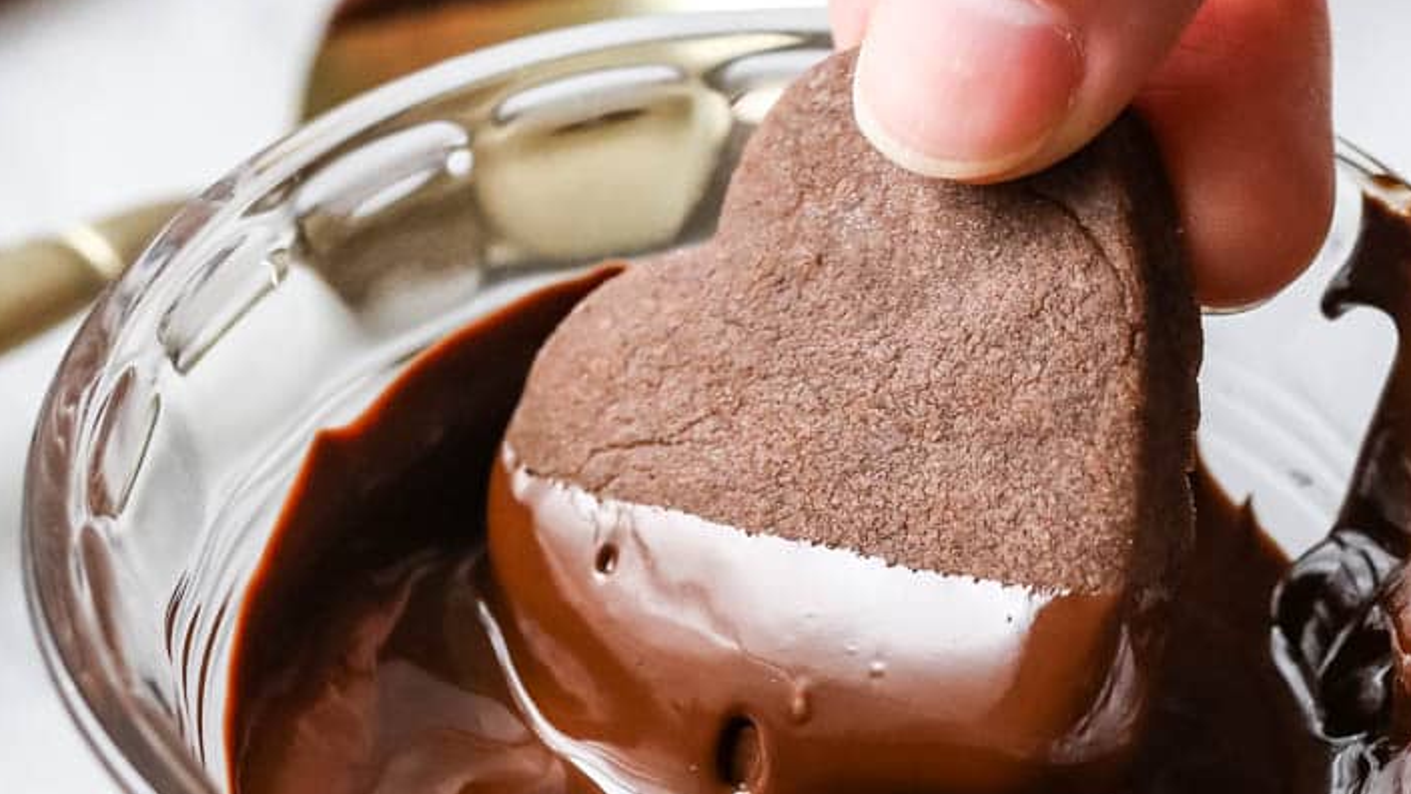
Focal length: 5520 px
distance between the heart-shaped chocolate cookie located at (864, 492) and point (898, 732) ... 16 mm
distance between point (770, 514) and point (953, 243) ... 21 mm
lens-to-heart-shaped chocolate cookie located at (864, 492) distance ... 346 mm
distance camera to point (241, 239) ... 375 mm
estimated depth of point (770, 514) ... 348 mm
